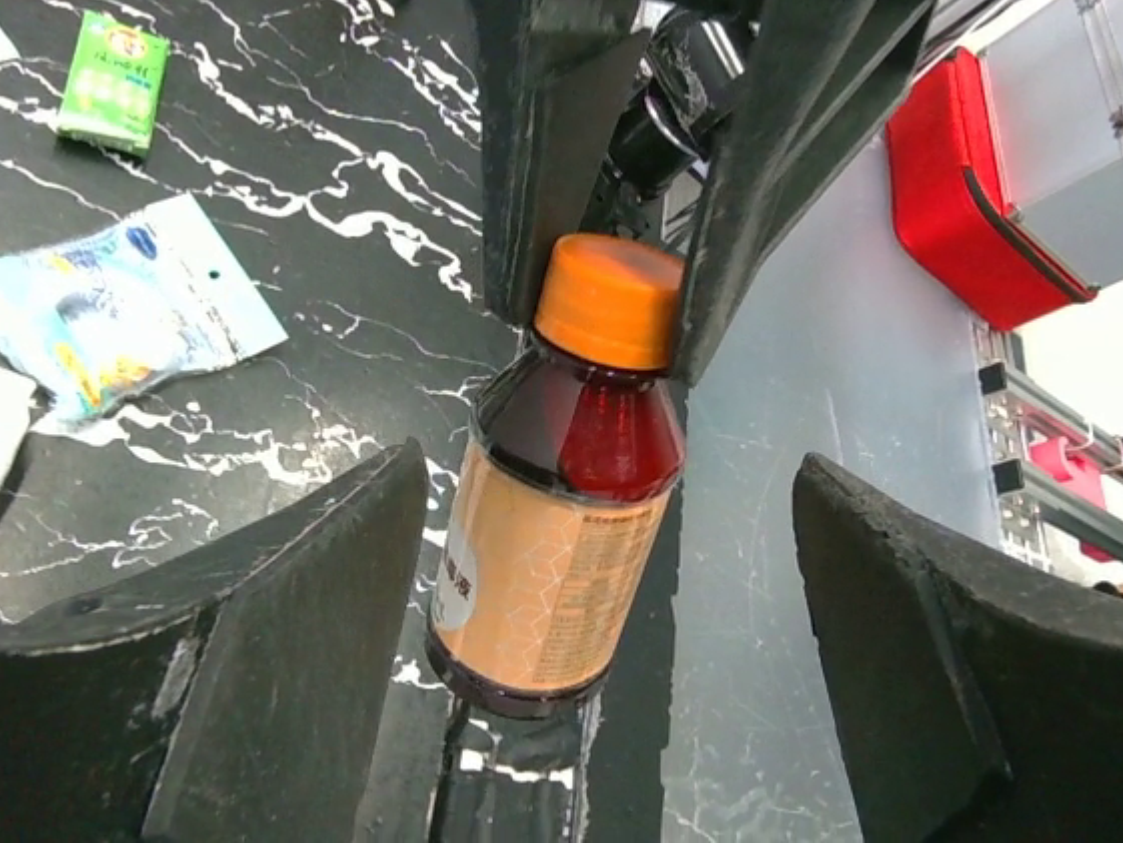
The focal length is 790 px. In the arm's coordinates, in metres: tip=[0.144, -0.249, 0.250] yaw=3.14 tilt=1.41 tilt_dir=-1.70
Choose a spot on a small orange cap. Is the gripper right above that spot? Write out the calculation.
Small orange cap: at (609, 301)
Going straight down, the gripper lands at: (604, 467)
Gap right in the image: about -0.014 m
Gap up in the image: about 0.021 m
Image right, in the arm's axes = (cos(yaw), sin(yaw)) = (cos(3.14), sin(3.14)) = (-1.000, 0.002)
Image up, in the arm's axes = (-sin(yaw), cos(yaw)) = (-0.002, -1.000)
Move = gap right * image right + gap up * image up = -0.014 * (-1.000, 0.002) + 0.021 * (-0.002, -1.000) = (0.014, -0.021) m
New position = tip + move = (0.144, -0.249) + (0.014, -0.021) = (0.158, -0.270) m
Length of the move = sqrt(0.014^2 + (-0.021)^2) = 0.025 m
Lined up (within 0.02 m)? 0.025 >= 0.02, so no
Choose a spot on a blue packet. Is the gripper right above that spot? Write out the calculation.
Blue packet: at (129, 307)
Going straight down, the gripper lands at: (604, 467)
Gap right in the image: about -0.077 m
Gap up in the image: about 0.117 m
Image right, in the arm's axes = (cos(yaw), sin(yaw)) = (cos(3.14), sin(3.14)) = (-1.000, 0.002)
Image up, in the arm's axes = (-sin(yaw), cos(yaw)) = (-0.002, -1.000)
Move = gap right * image right + gap up * image up = -0.077 * (-1.000, 0.002) + 0.117 * (-0.002, -1.000) = (0.077, -0.117) m
New position = tip + move = (0.144, -0.249) + (0.077, -0.117) = (0.221, -0.366) m
Length of the move = sqrt(0.077^2 + (-0.117)^2) = 0.140 m
Lined up (within 0.02 m)? 0.140 >= 0.02, so no
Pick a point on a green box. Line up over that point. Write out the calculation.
Green box: at (119, 61)
Going straight down, the gripper lands at: (604, 467)
Gap right in the image: about -0.112 m
Gap up in the image: about 0.226 m
Image right, in the arm's axes = (cos(yaw), sin(yaw)) = (cos(3.14), sin(3.14)) = (-1.000, 0.002)
Image up, in the arm's axes = (-sin(yaw), cos(yaw)) = (-0.002, -1.000)
Move = gap right * image right + gap up * image up = -0.112 * (-1.000, 0.002) + 0.226 * (-0.002, -1.000) = (0.112, -0.226) m
New position = tip + move = (0.144, -0.249) + (0.112, -0.226) = (0.256, -0.475) m
Length of the move = sqrt(0.112^2 + (-0.226)^2) = 0.252 m
Lined up already (within 0.02 m)? 0.252 >= 0.02, so no
